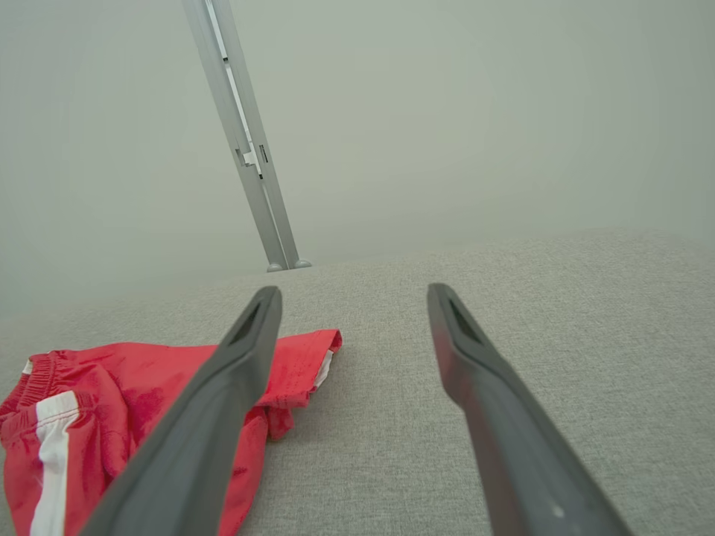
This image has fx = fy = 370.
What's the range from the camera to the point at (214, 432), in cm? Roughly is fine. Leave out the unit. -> 7
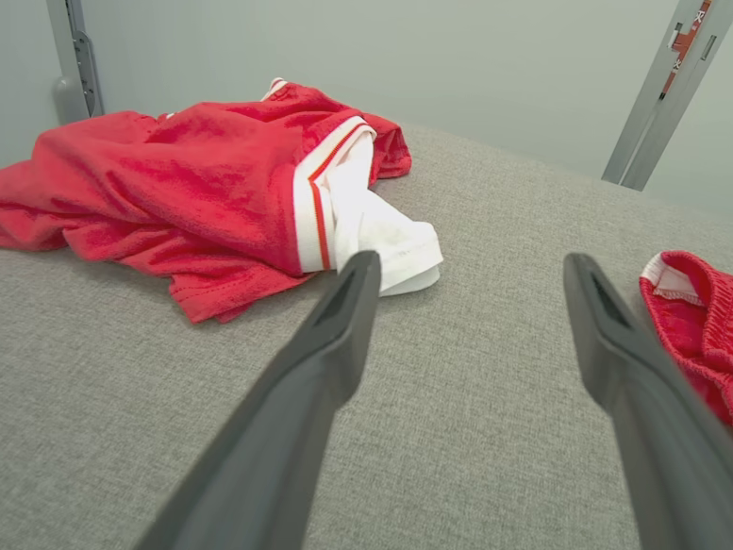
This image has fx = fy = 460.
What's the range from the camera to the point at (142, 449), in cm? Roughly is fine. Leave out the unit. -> 20
